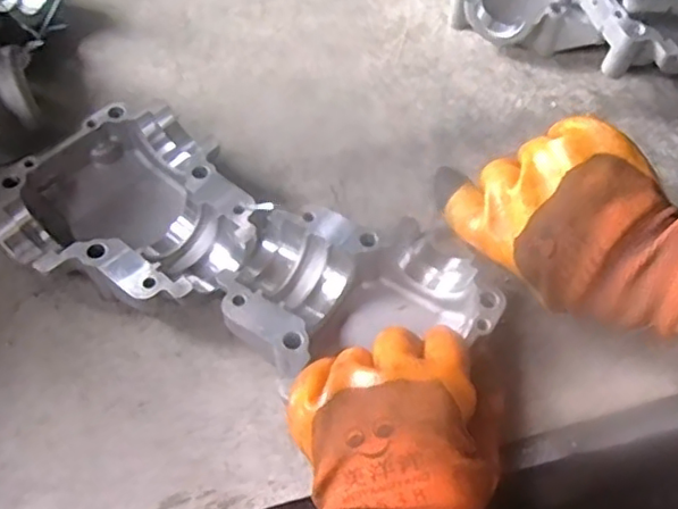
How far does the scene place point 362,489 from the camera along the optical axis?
0.307 meters

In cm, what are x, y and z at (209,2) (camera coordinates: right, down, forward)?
(-11.4, -22.2, 61.1)

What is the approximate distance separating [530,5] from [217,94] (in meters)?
0.297

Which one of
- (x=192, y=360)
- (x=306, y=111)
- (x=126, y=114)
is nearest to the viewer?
(x=192, y=360)

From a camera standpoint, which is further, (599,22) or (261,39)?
(261,39)

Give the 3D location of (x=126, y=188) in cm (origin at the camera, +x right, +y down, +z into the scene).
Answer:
(-14.6, -4.6, 48.3)

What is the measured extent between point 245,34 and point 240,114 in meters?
0.098

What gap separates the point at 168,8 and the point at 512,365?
1.400 feet

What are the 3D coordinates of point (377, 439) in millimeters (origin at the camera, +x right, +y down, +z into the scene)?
(18, 84, 309)

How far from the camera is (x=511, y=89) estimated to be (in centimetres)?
54.9

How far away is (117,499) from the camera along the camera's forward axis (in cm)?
36.9

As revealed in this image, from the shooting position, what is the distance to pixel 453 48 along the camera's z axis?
576 mm

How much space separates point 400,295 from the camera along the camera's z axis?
426 millimetres

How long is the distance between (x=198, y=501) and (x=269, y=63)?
34.8 centimetres

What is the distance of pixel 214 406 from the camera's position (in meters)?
0.395

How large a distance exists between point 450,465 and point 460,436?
14 mm

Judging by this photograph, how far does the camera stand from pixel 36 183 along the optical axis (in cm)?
44.6

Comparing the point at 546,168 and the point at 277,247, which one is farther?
the point at 277,247

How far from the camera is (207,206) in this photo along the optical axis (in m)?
0.425

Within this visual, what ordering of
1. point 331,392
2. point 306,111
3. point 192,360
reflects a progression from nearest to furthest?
point 331,392 → point 192,360 → point 306,111

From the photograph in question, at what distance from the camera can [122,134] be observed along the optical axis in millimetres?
478

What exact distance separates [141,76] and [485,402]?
37.3 centimetres

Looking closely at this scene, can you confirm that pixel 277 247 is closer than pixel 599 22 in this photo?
Yes
